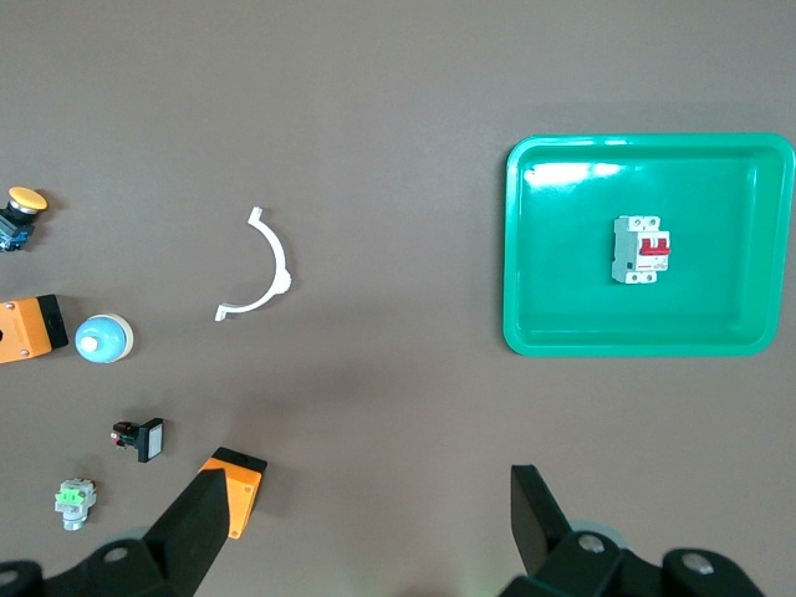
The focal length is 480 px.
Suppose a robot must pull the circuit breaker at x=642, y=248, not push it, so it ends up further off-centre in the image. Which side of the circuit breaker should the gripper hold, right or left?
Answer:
right
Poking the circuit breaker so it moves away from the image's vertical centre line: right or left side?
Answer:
left
